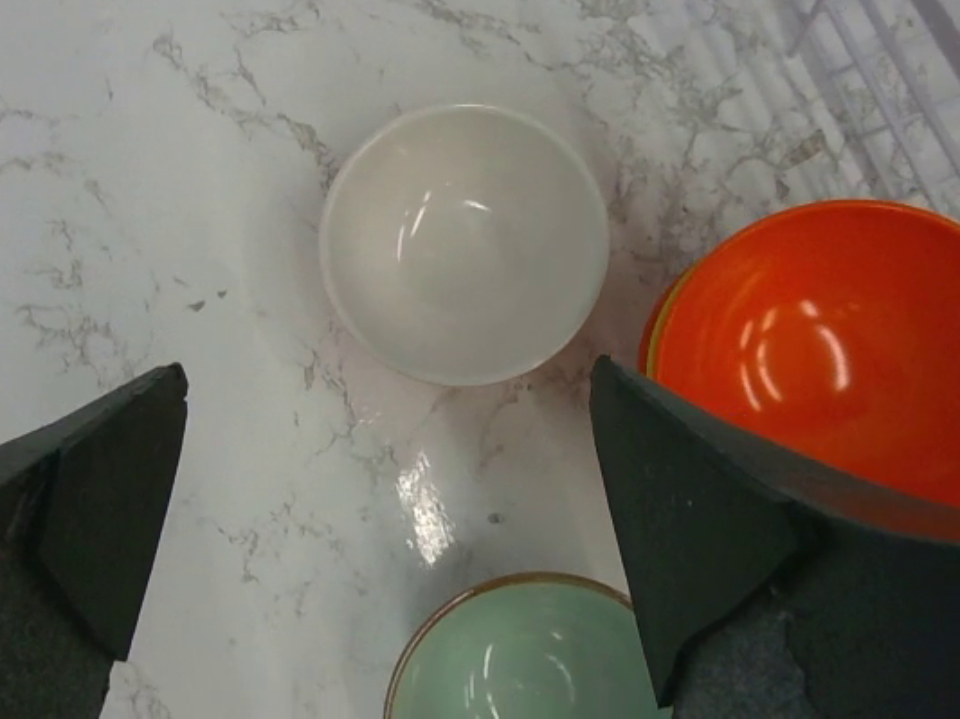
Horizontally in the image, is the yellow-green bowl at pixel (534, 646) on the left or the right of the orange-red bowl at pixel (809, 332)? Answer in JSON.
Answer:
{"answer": "left"}
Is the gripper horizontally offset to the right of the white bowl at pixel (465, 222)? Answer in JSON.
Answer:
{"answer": false}
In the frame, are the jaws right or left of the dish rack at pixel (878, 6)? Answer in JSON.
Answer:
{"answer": "left"}
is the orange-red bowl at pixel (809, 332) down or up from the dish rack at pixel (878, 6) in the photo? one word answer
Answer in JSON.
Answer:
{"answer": "down"}
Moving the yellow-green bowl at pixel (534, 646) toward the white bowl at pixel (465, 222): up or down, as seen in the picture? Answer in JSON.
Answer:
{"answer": "up"}
